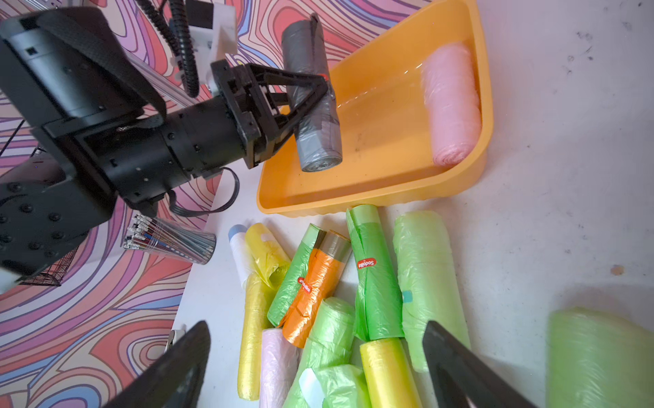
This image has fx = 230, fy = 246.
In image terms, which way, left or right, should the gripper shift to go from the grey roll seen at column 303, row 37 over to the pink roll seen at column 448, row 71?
right
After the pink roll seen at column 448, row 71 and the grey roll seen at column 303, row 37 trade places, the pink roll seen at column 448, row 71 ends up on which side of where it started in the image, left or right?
left
